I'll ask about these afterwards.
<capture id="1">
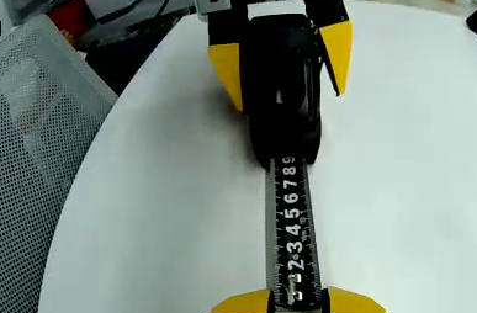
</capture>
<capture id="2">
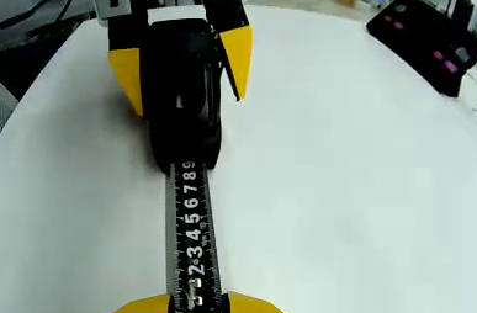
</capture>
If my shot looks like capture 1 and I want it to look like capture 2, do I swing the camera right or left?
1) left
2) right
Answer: 2
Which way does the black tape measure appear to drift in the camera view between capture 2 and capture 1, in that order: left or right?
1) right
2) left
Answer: 1
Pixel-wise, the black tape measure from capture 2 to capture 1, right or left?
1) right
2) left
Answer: 1
